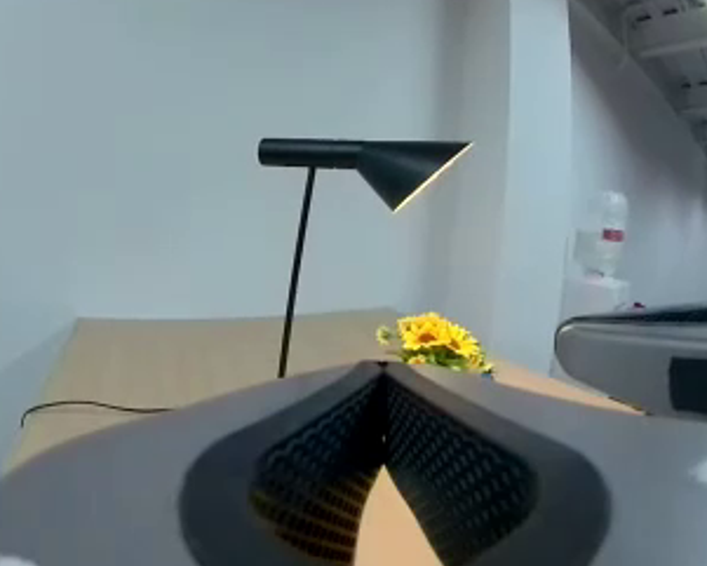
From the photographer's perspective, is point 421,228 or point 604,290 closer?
point 421,228

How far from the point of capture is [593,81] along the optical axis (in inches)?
73.92

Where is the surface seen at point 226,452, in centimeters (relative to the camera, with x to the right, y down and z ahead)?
(-2.4, 3.3, 6.7)

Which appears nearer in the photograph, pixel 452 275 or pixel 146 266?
pixel 146 266

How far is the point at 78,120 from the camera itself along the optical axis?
0.70 m

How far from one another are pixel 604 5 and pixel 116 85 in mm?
3109

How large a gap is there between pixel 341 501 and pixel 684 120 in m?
5.78

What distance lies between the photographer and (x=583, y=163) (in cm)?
193.2

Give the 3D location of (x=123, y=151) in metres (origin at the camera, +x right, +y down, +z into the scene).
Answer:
(-0.594, -0.303, 0.776)

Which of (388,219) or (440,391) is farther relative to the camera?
(388,219)

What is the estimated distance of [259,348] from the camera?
0.85 metres

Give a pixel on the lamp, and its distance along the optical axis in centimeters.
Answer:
(355,160), 46.2 centimeters

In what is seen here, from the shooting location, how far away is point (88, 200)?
767 mm

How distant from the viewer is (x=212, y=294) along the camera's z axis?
0.98 metres

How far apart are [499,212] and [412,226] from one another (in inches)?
12.75

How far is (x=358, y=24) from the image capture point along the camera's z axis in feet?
3.22

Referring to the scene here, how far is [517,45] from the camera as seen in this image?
107.2 cm

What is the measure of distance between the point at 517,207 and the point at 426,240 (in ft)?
1.21
